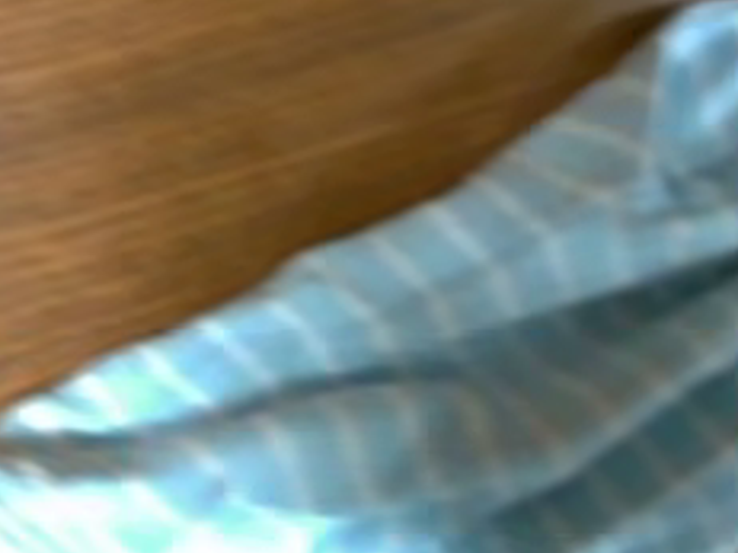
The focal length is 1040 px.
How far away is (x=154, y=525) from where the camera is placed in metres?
0.165

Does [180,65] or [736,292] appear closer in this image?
[180,65]

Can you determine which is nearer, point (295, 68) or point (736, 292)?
point (295, 68)

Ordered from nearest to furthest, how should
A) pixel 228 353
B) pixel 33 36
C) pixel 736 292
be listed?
1. pixel 33 36
2. pixel 228 353
3. pixel 736 292

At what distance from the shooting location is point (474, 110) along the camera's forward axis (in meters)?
0.170

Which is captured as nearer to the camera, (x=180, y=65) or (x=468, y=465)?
(x=180, y=65)

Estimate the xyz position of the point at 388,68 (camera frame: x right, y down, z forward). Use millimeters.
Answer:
(3, -32, 163)

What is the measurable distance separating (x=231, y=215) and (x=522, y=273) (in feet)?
0.162

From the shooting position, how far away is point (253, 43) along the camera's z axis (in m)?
0.155

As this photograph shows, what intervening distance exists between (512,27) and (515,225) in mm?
32

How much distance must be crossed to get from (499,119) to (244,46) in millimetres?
44

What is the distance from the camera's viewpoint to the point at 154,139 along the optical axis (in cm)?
15.5

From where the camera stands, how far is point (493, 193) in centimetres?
17.2

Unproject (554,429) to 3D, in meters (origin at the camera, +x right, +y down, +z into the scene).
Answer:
(0.032, 0.027, 0.182)

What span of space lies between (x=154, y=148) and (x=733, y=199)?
9.9cm

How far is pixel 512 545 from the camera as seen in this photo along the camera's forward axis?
188 mm

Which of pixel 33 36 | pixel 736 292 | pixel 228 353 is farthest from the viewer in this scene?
pixel 736 292

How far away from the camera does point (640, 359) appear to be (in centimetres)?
18.5

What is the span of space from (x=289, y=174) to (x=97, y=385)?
45mm

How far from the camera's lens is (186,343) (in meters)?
0.164

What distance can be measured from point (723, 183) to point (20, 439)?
12.5 cm

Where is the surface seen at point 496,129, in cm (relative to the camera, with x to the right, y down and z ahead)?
(2.1, -2.4, 17.2)

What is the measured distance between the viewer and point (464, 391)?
17.8 cm
